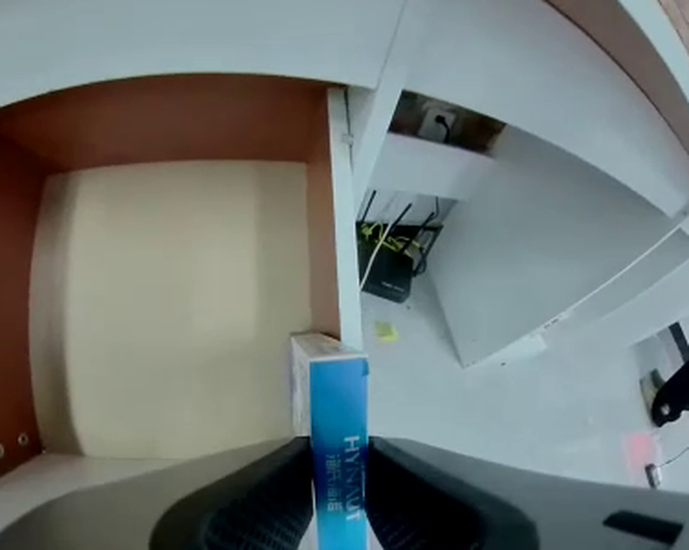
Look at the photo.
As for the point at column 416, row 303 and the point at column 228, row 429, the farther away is the point at column 416, row 303.
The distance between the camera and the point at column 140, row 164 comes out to 23.9 cm.
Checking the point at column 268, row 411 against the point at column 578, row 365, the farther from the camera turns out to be the point at column 578, row 365.
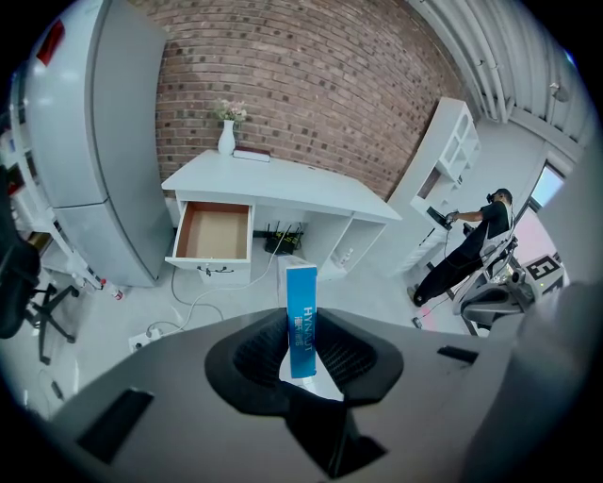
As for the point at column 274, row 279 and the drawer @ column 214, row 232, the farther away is the point at column 274, row 279.
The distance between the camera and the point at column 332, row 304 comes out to 112.2 cm.
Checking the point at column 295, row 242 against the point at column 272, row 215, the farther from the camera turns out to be the point at column 295, row 242.
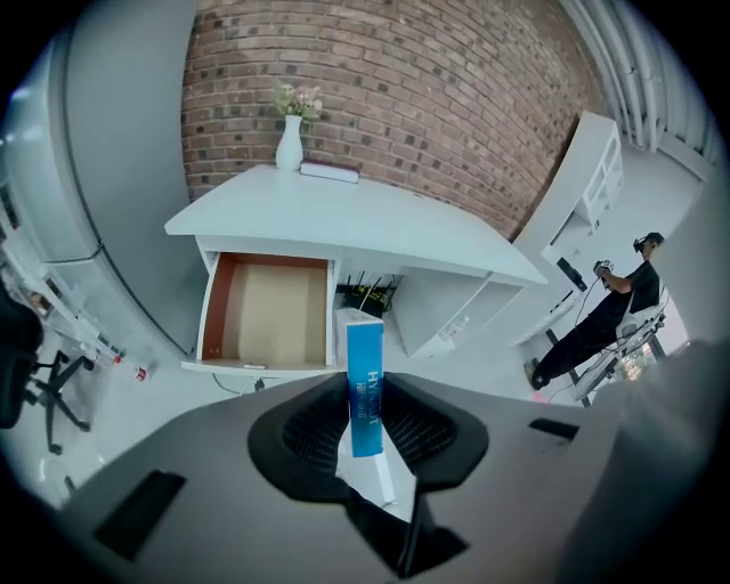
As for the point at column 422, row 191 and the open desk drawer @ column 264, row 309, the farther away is the point at column 422, row 191.
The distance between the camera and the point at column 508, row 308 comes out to 121.2 cm.
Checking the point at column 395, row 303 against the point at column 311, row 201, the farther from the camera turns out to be the point at column 395, row 303.
